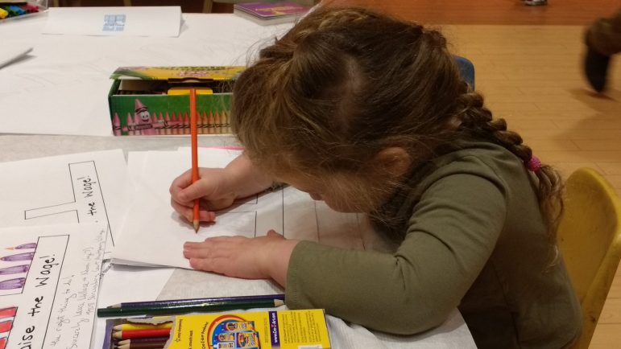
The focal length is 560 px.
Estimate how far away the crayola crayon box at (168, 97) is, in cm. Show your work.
Edges: (108, 102), (231, 100)
Physical span across the line of sight ≈ 19.2 cm
Span in pixels = √((231 - 108)² + (102 - 100)²) = 123 px
Distance = focal length · physical span / span in pixels = 560 · 19.2 / 123 = 87.4 cm
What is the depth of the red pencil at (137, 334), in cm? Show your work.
Edges: (112, 335), (170, 332)
Physical span across the line of sight ≈ 5.1 cm
Span in pixels = √((170 - 112)² + (335 - 332)²) = 58 px
Distance = focal length · physical span / span in pixels = 560 · 5.1 / 58 = 49.2 cm
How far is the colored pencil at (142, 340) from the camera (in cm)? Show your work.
Edges: (118, 342), (168, 339)
Physical span across the line of sight ≈ 4.3 cm
Span in pixels = √((168 - 118)² + (342 - 339)²) = 50 px
Distance = focal length · physical span / span in pixels = 560 · 4.3 / 50 = 48.2 cm
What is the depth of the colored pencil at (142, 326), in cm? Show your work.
Edges: (113, 327), (171, 326)
Physical span across the line of sight ≈ 5.2 cm
Span in pixels = √((171 - 113)² + (327 - 326)²) = 58 px
Distance = focal length · physical span / span in pixels = 560 · 5.2 / 58 = 50.2 cm
